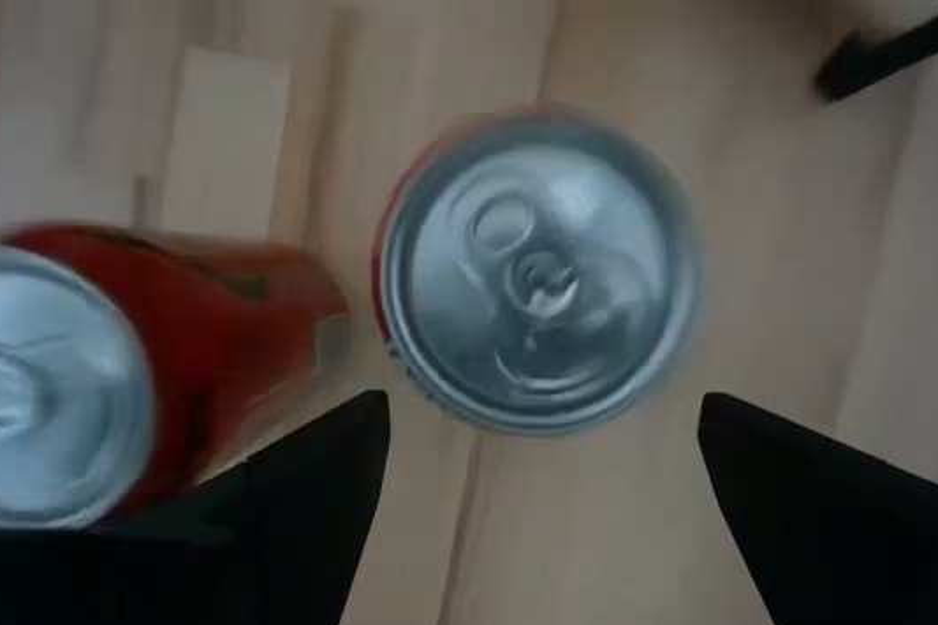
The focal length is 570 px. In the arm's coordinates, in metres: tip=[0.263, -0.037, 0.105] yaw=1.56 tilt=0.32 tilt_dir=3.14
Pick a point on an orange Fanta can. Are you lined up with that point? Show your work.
Orange Fanta can: pixel (537, 273)
Where the gripper would land: (551, 421)
Error right in the image ≈ -0.003 m
Error up in the image ≈ 0.028 m
Image right, in the arm's axes = (cos(yaw), sin(yaw)) = (cos(1.56), sin(1.56)) = (0.011, 1.000)
Image up, in the arm's axes = (-sin(yaw), cos(yaw)) = (-1.000, 0.011)
Move = error right × image right + error up × image up = -0.003 × (0.011, 1.000) + 0.028 × (-1.000, 0.011) = (-0.028, -0.003) m
Target = tip + move = (0.263, -0.037) + (-0.028, -0.003) = (0.235, -0.040) m
Length of the move = √((-0.028)² + (-0.003)²) = 0.028 m
Lined up (within 0.02 m)? 0.028 ≥ 0.02, so no
